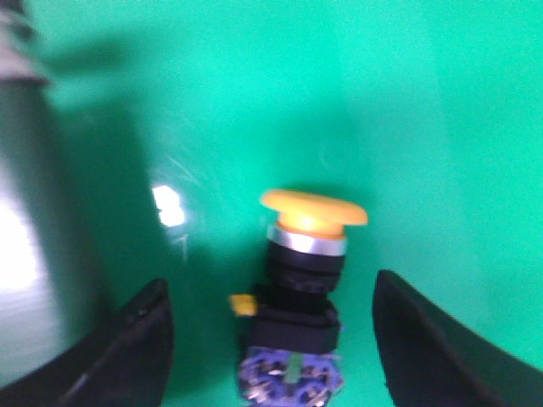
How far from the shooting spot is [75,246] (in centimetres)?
10.7

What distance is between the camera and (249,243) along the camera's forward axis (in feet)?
0.532

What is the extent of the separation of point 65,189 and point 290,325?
0.272ft

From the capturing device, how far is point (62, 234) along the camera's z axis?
105mm

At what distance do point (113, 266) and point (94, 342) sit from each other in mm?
77

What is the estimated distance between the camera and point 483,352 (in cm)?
7.5

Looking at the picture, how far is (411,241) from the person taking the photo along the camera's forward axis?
0.173m

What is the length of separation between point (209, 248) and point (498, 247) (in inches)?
4.79

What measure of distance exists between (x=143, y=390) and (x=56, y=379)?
27mm

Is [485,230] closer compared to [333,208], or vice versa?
[333,208]

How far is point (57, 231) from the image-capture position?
4.12 inches

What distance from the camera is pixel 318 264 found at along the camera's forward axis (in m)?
0.144

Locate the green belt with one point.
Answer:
(407, 102)

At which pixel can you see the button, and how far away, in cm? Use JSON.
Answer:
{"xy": [305, 280], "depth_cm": 14.4}

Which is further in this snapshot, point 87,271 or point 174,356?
point 174,356

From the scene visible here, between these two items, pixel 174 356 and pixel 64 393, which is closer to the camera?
pixel 64 393

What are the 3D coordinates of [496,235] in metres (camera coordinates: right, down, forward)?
(0.097, 0.018, 0.179)

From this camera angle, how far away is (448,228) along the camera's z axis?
176 millimetres

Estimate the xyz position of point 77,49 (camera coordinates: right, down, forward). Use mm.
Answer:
(-69, -52, 151)
